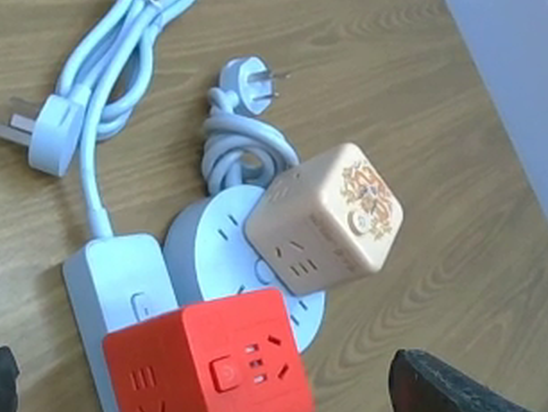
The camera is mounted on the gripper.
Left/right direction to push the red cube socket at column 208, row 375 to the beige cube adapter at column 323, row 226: right.
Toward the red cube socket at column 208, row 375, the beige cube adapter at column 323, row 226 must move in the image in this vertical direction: down.
